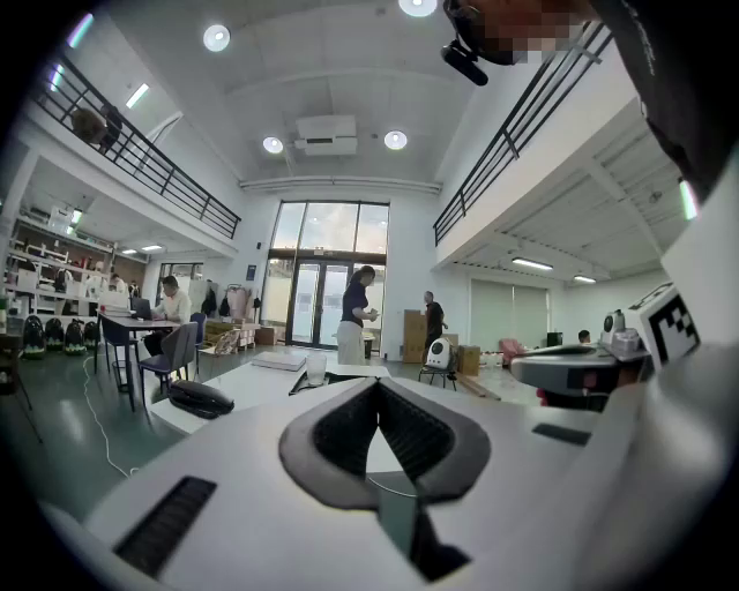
I want to know how far pixel (487, 334) is from the camera. I need it in feet.

14.3

Tell me how far into the scene pixel (241, 268) sits, measured from the camera. I need it in feet.

13.8

What's the depth to pixel (296, 282), in feet?

15.1

Determine whether pixel (266, 270) is positioned farther from the camera than pixel (500, 249).

Yes

